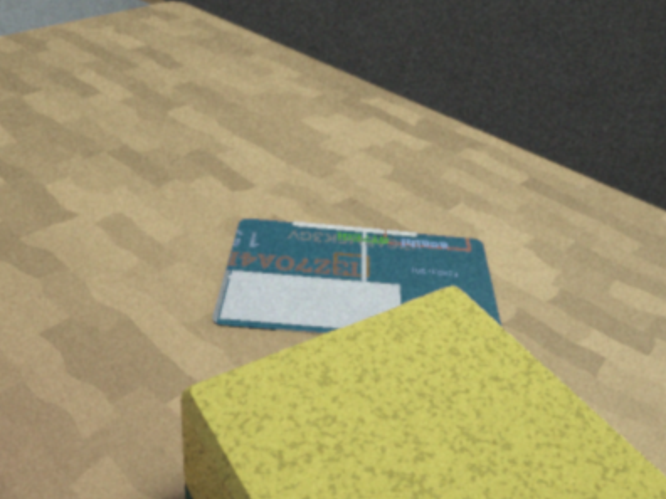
Q: Which one is closer up, the sponge located at (431, 471) or pixel (433, 180)?
A: The sponge located at (431, 471).
Q: the depth at the card located at (340, 274)?
A: About 9.0 inches.
Q: How far into the scene is pixel (397, 340), counting from the camera?
A: About 6.3 inches.
Q: Which is the far one, pixel (340, 163) or pixel (347, 293)?
A: Pixel (340, 163).
Q: What's the range from the camera to pixel (527, 210)?
A: About 10.7 inches.
